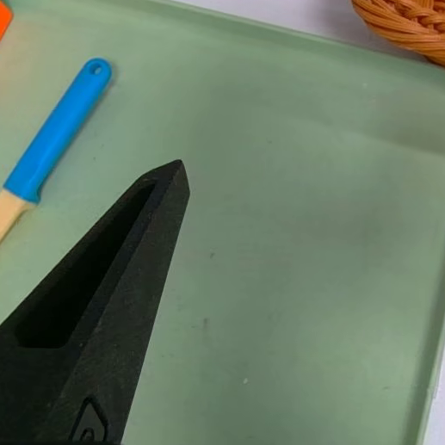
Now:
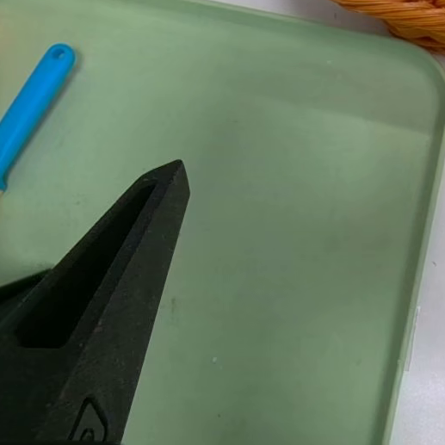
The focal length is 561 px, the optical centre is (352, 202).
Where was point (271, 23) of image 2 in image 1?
[308, 43]
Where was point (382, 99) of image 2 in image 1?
[416, 124]
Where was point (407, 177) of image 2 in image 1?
[439, 204]
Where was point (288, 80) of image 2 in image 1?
[323, 101]
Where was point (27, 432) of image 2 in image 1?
on the gripper
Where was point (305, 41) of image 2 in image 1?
[340, 63]
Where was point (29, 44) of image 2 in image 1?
[64, 55]
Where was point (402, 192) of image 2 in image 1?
[434, 219]
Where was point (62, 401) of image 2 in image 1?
on the gripper
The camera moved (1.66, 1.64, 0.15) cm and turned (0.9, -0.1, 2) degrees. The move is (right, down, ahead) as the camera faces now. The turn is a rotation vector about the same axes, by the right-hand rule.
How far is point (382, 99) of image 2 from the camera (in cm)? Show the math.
Same point in image 1: (416, 124)
Lens distortion: small
With the camera's turn undone = (416, 124) rotated by (-0.9, 0.1, -2) degrees = (414, 131)
Parallax in x = 414 − 382 = 32 px
Pixels from centre = 414 − 352 = 62 px
Depth = (focal length × move right − pixels from centre × move ahead) ÷ parallax = (561 × 1.66 − 62 × 0.15) ÷ 32 = (931.26 − 9.3) ÷ 32 = 921.96 ÷ 32 = 28.8 cm
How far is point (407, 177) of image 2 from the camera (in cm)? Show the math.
Same point in image 1: (439, 204)
Lens distortion: small
With the camera's turn undone = (439, 204) rotated by (-0.9, 0.1, -2) degrees = (440, 210)
Parallax in x = 440 − 407 = 33 px
Pixels from centre = 440 − 352 = 88 px
Depth = (focal length × move right − pixels from centre × move ahead) ÷ parallax = (561 × 1.66 − 88 × 0.15) ÷ 33 = (931.26 − 13.2) ÷ 33 = 918.06 ÷ 33 = 27.8 cm
